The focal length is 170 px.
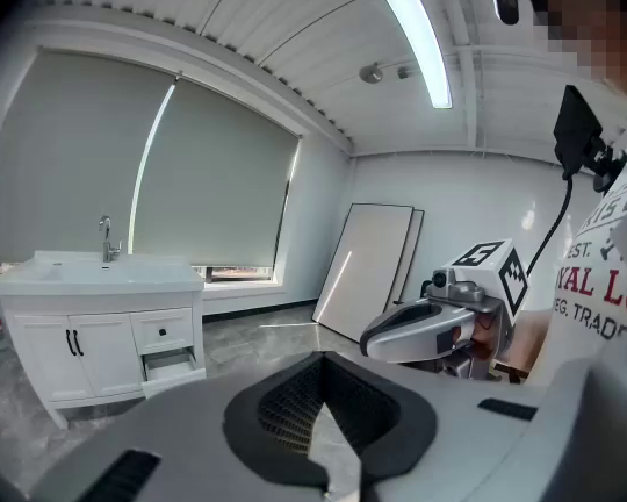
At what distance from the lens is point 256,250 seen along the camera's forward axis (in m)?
2.437

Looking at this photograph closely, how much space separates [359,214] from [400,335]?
262.1cm

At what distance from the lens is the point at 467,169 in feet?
6.310

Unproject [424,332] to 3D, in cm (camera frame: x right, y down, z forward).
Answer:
(9.1, 6.6, 11.9)

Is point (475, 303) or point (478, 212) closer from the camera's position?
point (475, 303)

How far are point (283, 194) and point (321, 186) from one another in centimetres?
63.9

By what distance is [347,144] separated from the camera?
3016 millimetres

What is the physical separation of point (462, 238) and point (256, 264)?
112.31 inches

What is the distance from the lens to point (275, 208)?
2.562 m

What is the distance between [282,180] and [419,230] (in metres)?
2.083

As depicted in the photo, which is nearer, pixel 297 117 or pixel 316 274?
pixel 297 117

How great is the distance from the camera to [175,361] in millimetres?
732

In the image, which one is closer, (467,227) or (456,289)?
(456,289)

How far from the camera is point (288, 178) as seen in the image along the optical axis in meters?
2.616

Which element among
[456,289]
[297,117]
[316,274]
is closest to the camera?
[456,289]

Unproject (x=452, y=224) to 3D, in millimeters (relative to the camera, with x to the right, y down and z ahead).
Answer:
(1855, -391, 1975)

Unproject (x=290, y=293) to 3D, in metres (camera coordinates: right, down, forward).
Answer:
(-0.362, 0.668, 2.705)

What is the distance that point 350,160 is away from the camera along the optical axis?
127.82 inches

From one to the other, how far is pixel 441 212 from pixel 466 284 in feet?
8.562

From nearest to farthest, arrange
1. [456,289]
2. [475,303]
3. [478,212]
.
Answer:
[475,303]
[456,289]
[478,212]

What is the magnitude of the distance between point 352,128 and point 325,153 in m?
0.643

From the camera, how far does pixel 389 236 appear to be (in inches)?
86.25

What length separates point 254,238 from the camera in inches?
94.44
